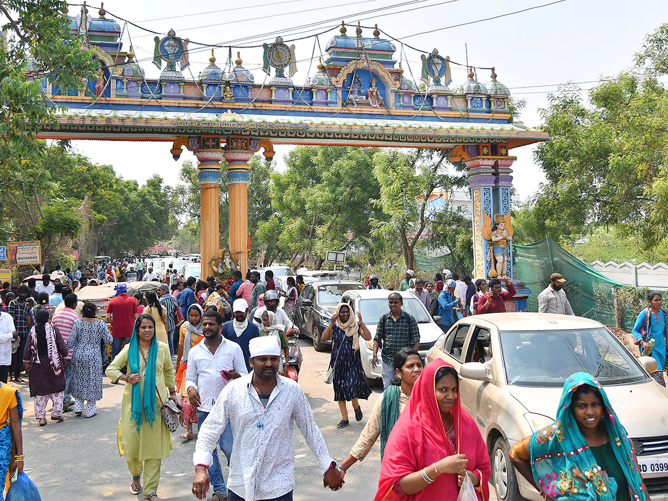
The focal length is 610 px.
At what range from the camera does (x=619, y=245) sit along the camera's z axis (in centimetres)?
3756

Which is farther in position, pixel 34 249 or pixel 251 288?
pixel 34 249

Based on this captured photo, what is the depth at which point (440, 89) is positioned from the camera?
707 inches

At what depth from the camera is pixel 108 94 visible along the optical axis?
52.0ft

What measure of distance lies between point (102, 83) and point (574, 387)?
15.4 m

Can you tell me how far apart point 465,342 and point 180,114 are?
454 inches

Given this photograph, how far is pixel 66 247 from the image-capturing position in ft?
100

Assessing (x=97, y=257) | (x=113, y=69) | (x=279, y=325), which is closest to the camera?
(x=279, y=325)

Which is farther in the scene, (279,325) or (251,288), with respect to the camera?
(251,288)

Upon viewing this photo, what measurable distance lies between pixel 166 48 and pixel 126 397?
13.0 m

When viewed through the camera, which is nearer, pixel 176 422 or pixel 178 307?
pixel 176 422

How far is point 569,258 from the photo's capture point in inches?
617

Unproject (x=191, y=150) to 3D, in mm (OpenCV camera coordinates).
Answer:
(-3923, -2771, 16812)

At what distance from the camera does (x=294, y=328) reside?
28.0ft

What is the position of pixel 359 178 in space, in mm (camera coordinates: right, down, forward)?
(1184, -3370, 28500)

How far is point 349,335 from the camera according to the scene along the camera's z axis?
7.84 m

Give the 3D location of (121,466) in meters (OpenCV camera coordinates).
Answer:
(-2.31, 2.36, 6.64)

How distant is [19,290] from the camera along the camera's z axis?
10656 millimetres

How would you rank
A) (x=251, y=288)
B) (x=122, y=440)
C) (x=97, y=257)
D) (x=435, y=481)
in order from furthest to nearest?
(x=97, y=257)
(x=251, y=288)
(x=122, y=440)
(x=435, y=481)

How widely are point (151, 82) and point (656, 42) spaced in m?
14.9

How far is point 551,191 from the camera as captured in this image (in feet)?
67.5

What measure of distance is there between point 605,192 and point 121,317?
50.8 feet

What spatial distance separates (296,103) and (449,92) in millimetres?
4573
